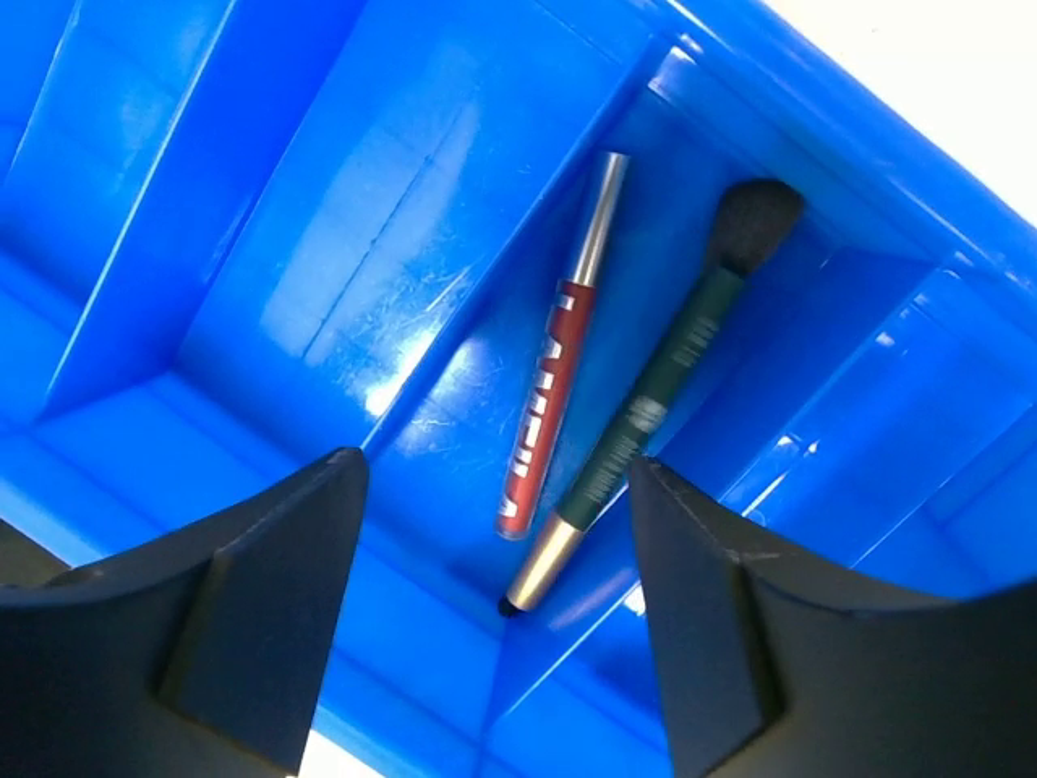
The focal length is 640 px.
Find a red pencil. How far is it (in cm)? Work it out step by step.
Position in the image: (559, 414)
Opposite edges: (509, 539), (616, 153)
Size in the image = √((616 − 509)² + (539 − 153)²) = 401 px
Real size ≈ 13.5 cm
Distance from the camera = focal length × real size ÷ size in the image = 640 × 13.5 ÷ 401 = 21.5 cm
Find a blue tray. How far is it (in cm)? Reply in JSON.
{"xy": [324, 211], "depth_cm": 21.2}
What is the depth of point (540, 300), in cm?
21.1
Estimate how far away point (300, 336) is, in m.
0.23
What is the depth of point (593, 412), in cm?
22.0
